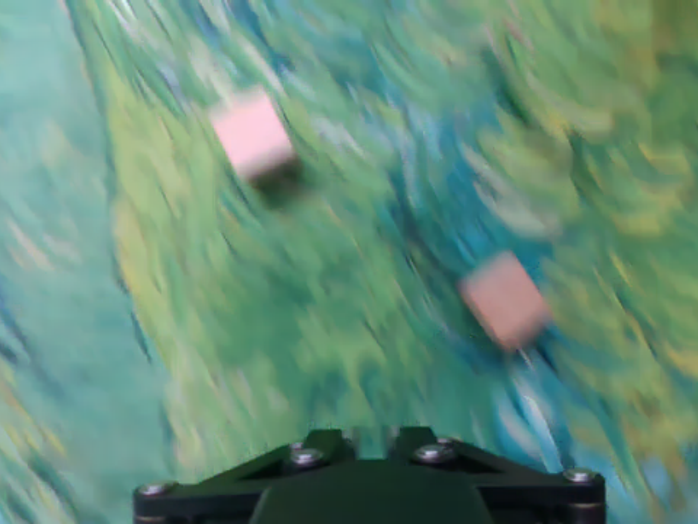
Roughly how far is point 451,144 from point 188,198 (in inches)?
5.47

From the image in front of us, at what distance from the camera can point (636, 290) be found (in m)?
0.337

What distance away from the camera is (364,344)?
1.118ft

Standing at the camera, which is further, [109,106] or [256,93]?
[109,106]

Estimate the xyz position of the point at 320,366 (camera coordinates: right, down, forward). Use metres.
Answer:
(-0.015, 0.054, 0.341)

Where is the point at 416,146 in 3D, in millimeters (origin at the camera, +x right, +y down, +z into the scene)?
(35, -60, 340)

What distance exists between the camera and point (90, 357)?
0.344 metres

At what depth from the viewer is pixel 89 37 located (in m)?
0.342

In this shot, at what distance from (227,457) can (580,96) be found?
0.858 feet

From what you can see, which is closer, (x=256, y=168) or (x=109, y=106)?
(x=256, y=168)

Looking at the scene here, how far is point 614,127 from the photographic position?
33.8cm

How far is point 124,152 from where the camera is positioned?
13.50 inches

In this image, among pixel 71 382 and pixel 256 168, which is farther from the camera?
pixel 71 382

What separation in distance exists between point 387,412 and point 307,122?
6.13 inches

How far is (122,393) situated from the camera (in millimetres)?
343

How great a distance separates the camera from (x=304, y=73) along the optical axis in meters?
0.341

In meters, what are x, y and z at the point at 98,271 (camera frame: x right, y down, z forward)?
(-0.128, 0.005, 0.344)

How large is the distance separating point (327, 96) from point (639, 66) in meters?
0.164

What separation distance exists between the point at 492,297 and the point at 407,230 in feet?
0.190

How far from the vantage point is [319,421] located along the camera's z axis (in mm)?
341

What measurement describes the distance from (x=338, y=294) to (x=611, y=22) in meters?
0.202
